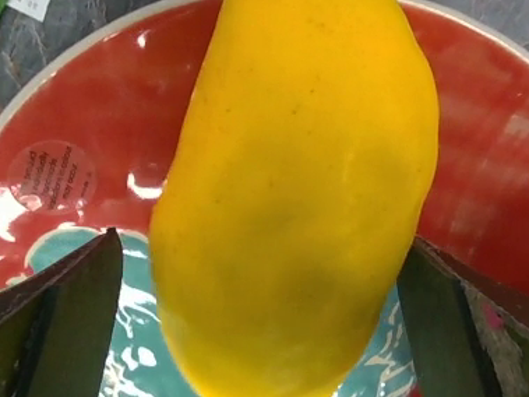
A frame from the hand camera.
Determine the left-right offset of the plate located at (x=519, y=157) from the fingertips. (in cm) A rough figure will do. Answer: For the plate located at (x=519, y=157): 8 cm to the right.
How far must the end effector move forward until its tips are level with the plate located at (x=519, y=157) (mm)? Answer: About 24 mm, forward only.
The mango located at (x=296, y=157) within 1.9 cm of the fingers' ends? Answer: No.
